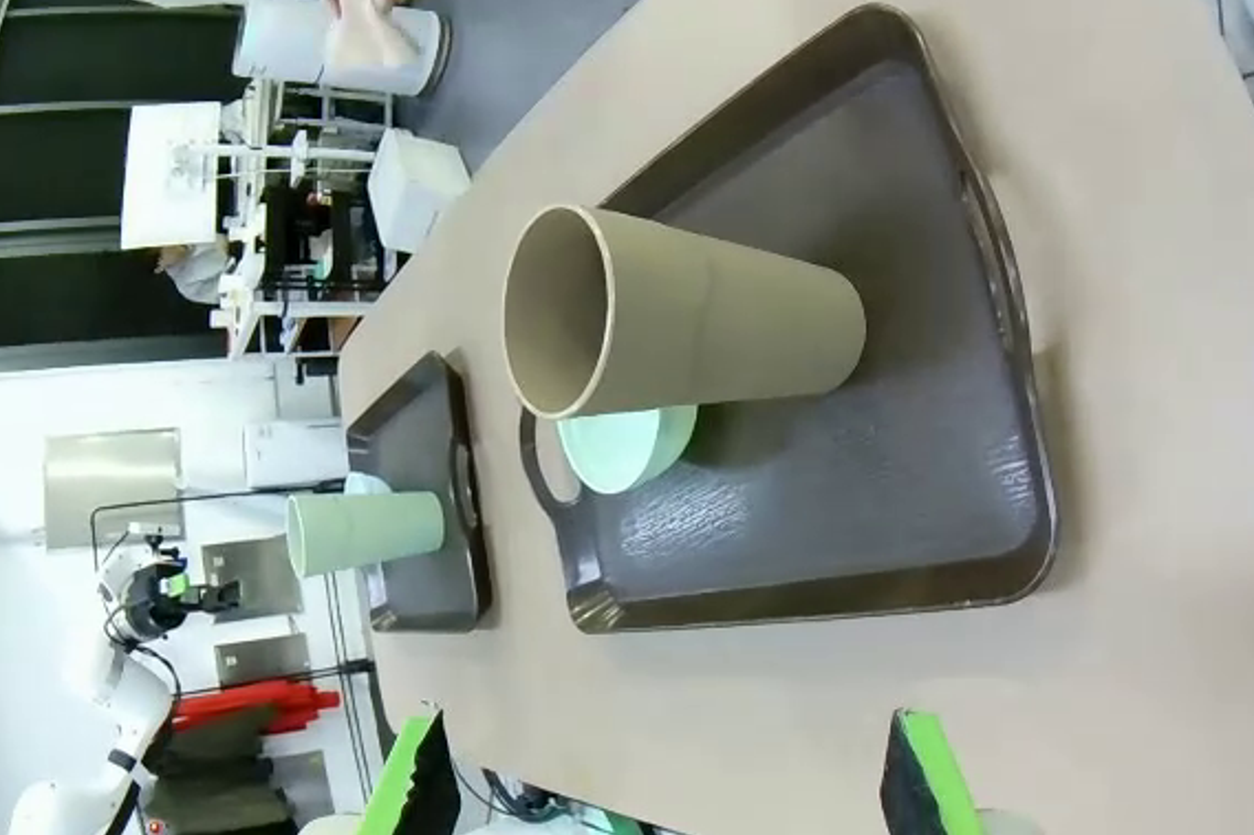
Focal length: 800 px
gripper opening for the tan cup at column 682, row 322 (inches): 3
